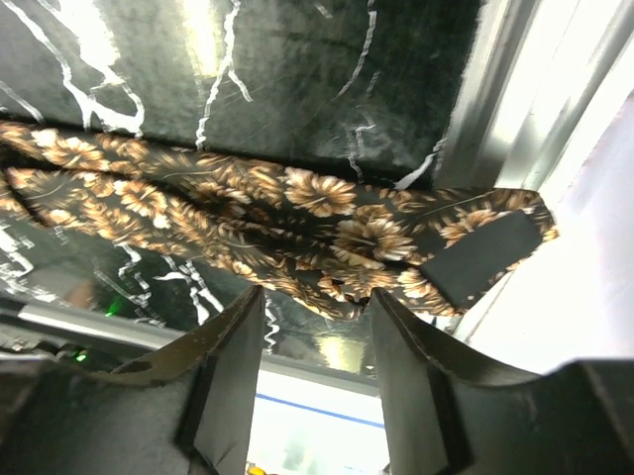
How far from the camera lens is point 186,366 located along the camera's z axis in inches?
2.91

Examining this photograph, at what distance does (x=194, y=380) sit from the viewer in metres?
0.068

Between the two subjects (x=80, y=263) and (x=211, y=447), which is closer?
(x=211, y=447)

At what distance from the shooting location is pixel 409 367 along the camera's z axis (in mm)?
87

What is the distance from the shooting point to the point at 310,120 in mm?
118

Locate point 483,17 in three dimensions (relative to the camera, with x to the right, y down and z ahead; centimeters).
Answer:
(3.7, -5.1, 8.6)

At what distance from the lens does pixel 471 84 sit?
101mm

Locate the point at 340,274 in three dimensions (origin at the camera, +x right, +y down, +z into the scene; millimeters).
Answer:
(8, 13, 156)

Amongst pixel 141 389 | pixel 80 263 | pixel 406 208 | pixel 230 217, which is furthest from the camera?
pixel 80 263

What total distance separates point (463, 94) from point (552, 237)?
0.214 ft

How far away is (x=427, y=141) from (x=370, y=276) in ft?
0.196

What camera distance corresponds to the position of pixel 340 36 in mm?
97

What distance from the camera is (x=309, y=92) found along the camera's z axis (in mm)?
111

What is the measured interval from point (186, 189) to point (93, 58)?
5.1 cm

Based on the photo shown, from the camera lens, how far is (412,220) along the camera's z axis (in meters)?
0.132

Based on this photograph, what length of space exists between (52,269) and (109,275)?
0.048 metres

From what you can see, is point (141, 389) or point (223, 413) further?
point (223, 413)

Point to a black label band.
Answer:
[480,252]
